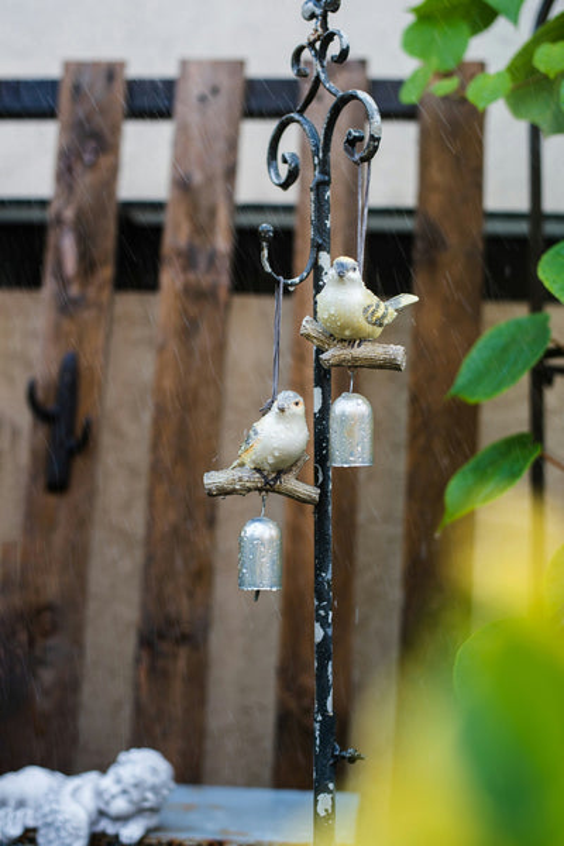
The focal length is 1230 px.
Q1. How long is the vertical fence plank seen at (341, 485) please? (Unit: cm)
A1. 95.6 cm.

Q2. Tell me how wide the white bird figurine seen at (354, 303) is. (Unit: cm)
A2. 5.0 cm.

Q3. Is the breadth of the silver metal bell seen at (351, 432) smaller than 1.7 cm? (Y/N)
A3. N.

